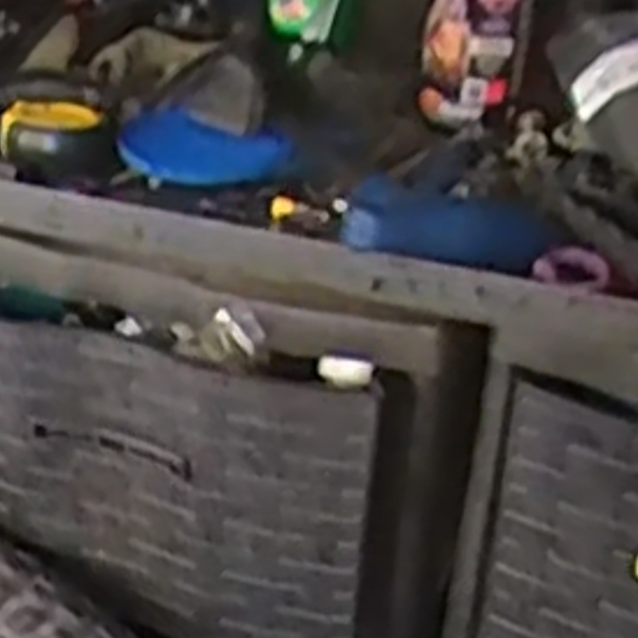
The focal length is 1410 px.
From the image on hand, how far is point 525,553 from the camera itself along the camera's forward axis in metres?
0.743

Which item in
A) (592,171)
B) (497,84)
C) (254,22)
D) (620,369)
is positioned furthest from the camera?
(254,22)

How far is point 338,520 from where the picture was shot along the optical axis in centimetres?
75.2

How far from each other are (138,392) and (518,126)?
0.319 meters

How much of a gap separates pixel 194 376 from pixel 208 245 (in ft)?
0.230

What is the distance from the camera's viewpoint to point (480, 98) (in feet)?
2.963

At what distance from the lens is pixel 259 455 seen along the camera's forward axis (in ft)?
2.411

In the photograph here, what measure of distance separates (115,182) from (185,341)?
4.43 inches

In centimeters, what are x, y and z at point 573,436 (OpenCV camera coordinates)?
(12.5, 5.8, 70.1)

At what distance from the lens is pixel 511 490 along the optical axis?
74.0cm

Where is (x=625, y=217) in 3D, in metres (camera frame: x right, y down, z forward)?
(0.146, -0.048, 0.691)

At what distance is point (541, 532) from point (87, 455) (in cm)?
25.2

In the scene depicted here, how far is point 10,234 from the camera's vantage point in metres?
0.761

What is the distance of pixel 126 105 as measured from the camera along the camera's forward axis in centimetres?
87.5

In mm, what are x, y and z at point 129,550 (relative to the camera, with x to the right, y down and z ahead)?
(-110, 134, 803)

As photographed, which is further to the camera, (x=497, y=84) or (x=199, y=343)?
(x=497, y=84)

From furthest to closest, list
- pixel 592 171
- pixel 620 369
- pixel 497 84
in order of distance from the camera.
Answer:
1. pixel 497 84
2. pixel 592 171
3. pixel 620 369

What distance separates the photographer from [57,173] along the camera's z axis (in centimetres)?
80.7

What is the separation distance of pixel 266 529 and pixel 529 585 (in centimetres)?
14.3

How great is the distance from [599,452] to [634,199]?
12.6cm

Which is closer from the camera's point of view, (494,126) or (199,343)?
(199,343)

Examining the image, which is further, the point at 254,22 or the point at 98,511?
the point at 254,22

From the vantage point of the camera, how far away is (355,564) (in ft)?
2.481
